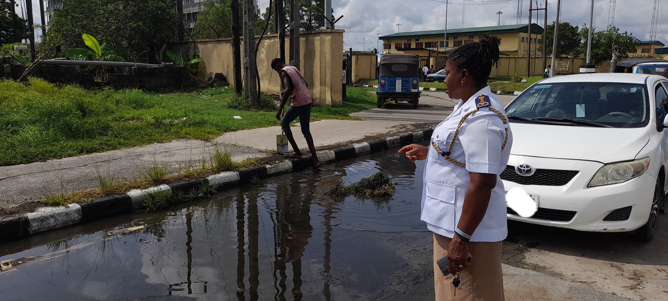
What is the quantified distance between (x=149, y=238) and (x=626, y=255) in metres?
4.41

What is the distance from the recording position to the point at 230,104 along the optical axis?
13.8 m

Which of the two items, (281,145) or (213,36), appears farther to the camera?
(213,36)

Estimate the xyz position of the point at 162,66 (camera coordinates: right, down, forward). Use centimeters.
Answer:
(-670, -329, 1883)

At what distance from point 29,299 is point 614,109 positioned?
5778 millimetres

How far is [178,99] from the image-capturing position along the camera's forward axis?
1522 centimetres

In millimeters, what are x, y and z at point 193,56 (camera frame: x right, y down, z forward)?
(-6455, -4300, 22109)

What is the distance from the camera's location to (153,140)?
28.0ft

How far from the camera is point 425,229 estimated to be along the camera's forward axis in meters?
4.99

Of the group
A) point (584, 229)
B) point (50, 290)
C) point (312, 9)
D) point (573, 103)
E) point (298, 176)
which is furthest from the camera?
point (312, 9)

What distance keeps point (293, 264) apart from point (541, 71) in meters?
53.6

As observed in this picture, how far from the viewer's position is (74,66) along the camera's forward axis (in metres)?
15.8

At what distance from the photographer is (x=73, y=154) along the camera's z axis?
7.29 m

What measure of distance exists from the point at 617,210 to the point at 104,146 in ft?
23.5

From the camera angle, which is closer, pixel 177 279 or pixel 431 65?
pixel 177 279

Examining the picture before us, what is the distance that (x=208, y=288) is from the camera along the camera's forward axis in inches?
139

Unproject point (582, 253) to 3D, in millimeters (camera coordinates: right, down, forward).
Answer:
(2259, 938, 4383)

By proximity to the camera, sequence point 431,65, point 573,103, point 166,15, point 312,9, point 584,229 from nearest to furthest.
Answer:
point 584,229 → point 573,103 → point 166,15 → point 312,9 → point 431,65

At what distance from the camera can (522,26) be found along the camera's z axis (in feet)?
187

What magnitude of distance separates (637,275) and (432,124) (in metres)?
8.63

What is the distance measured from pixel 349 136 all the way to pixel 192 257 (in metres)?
6.24

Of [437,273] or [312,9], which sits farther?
[312,9]

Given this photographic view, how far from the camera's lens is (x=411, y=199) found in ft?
20.0
